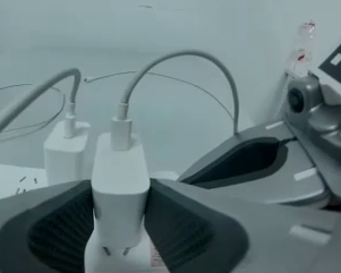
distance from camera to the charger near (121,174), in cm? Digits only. 11
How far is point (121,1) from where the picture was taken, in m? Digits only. 0.71
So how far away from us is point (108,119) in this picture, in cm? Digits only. 28
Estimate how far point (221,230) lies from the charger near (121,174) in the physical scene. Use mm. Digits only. 64
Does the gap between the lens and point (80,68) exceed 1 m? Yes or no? No
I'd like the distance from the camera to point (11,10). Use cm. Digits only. 64
